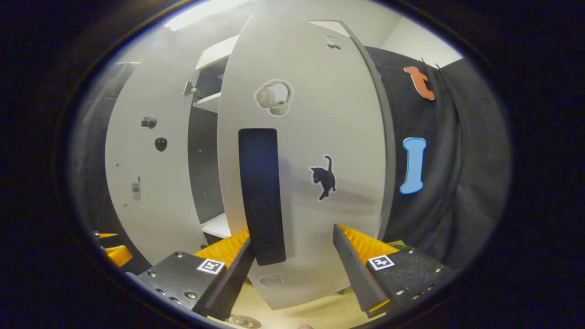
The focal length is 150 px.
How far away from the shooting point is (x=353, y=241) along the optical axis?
104 millimetres

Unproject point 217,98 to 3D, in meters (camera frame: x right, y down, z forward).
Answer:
(-0.213, -0.224, 0.330)

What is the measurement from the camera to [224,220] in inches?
16.53

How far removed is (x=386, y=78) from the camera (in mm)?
442

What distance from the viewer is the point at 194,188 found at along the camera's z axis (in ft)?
1.160

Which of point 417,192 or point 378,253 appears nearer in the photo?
point 378,253

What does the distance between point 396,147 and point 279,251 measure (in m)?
0.615

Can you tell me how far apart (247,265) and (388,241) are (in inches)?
31.64

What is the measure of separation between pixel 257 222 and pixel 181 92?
16.76 inches

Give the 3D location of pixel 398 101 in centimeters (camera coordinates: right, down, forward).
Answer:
(46.4, -33.5, 45.2)

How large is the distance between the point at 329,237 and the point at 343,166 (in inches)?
3.63

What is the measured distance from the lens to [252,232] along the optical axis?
0.359 feet

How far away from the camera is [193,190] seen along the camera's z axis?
349 millimetres

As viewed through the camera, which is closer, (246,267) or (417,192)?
(246,267)

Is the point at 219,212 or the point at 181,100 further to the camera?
the point at 219,212

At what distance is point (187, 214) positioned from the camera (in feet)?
1.012

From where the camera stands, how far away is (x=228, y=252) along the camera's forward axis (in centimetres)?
8.9
